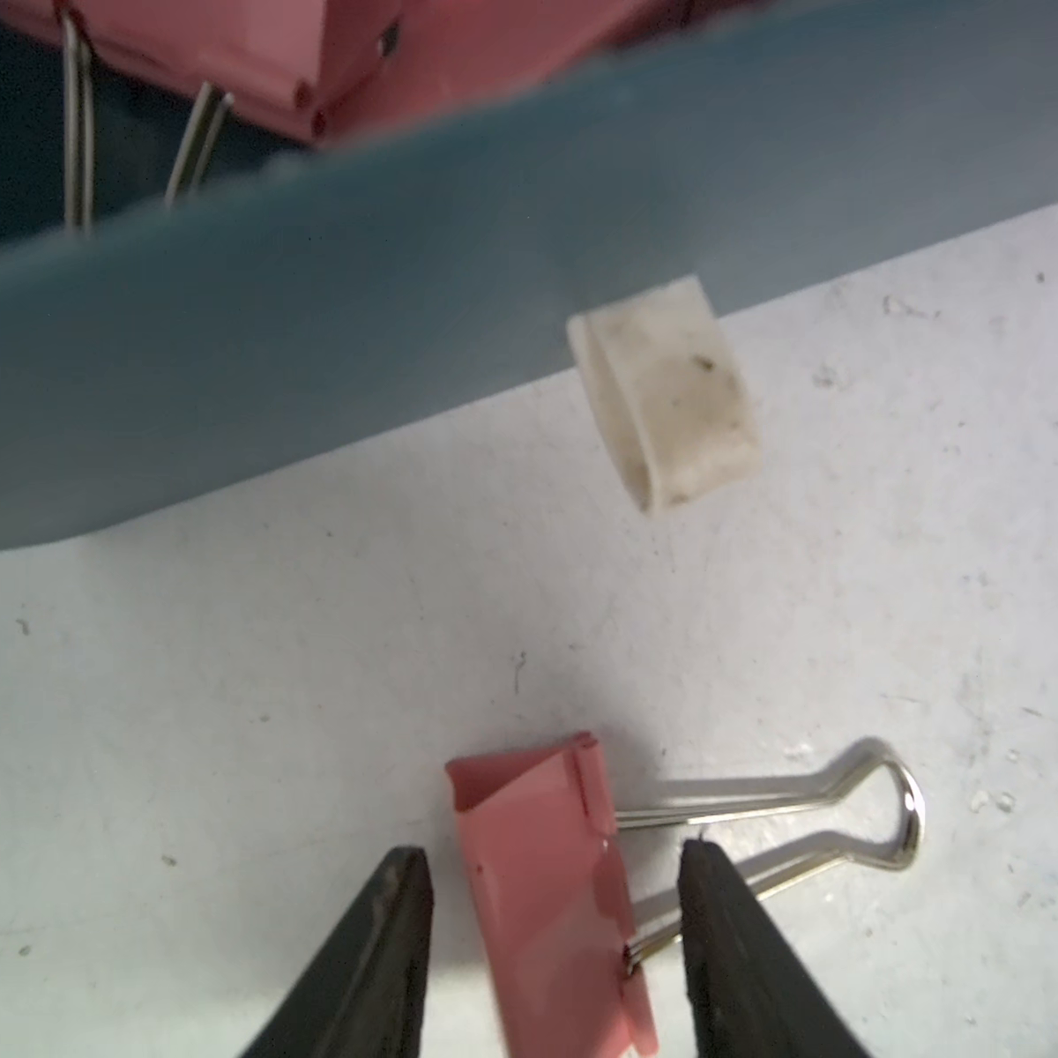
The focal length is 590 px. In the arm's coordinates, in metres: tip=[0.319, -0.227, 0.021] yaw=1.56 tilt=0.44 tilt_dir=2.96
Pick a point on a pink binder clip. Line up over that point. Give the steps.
Pink binder clip: pixel (541, 917)
Where the gripper would land: (537, 868)
Gap right in the picture ≈ 0.000 m
Gap up in the picture ≈ -0.006 m
Picture right, in the arm's axes = (cos(yaw), sin(yaw)) = (cos(1.56), sin(1.56)) = (0.011, 1.000)
Picture up, in the arm's axes = (-sin(yaw), cos(yaw)) = (-1.000, 0.011)
Move = gap right * picture right + gap up * picture up = 0.000 * (0.011, 1.000) + (-0.006) * (-1.000, 0.011) = (0.006, 0.000) m
Goal = tip + move = (0.319, -0.227) + (0.006, 0.000) = (0.325, -0.227) m
Length of the move = sqrt(0.006^2 + 0.000^2) = 0.006 m
Lined up before the move (within 0.02 m)? 0.006 < 0.02, so yes
